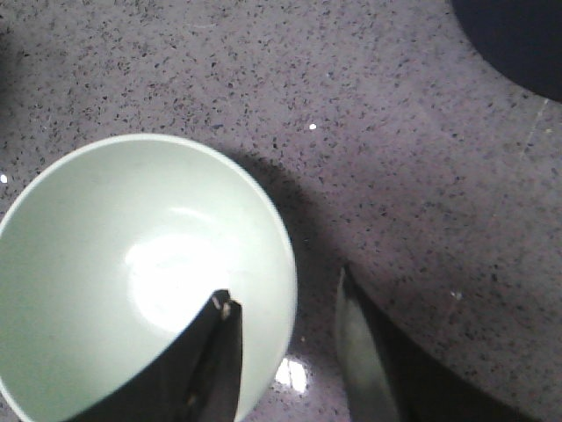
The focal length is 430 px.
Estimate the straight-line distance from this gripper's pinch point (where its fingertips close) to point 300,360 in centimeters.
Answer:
11.4

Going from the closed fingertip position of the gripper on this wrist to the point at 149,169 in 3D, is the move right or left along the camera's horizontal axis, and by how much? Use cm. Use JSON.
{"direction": "left", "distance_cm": 6.2}

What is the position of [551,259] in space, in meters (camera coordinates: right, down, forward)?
(0.134, 0.029, 0.215)

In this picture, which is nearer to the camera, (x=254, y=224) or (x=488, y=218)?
(x=254, y=224)

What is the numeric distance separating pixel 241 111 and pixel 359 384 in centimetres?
18.1

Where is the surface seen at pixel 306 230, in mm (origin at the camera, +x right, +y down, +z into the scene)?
(15, 16, 229)

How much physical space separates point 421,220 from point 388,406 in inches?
6.67

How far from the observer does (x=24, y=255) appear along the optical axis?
18.9 centimetres

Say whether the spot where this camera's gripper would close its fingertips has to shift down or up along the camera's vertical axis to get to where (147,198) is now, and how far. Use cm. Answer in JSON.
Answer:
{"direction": "up", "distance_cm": 3.3}

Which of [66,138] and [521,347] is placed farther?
[66,138]

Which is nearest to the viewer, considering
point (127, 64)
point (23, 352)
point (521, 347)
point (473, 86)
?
point (23, 352)

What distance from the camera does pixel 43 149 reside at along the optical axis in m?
0.250

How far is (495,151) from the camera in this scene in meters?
0.226

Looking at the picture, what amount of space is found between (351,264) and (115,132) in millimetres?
151

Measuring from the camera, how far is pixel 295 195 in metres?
0.232

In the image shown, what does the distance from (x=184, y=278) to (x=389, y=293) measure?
105mm

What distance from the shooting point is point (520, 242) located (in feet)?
0.714

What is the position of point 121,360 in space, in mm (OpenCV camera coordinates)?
(-75, 77, 210)

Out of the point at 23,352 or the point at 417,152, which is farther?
the point at 417,152

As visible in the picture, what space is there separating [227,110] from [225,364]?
17.4cm

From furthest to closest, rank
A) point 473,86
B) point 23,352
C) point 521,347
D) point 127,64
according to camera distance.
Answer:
point 127,64
point 473,86
point 521,347
point 23,352

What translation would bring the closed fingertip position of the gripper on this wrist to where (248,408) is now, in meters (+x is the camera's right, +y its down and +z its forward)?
(-0.014, 0.048, 0.051)

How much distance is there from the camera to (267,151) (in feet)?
0.780

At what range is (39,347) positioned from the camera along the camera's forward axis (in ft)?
0.621

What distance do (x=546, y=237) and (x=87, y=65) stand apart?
0.876 ft

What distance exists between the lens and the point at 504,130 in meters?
0.227

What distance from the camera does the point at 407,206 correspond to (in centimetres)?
22.6
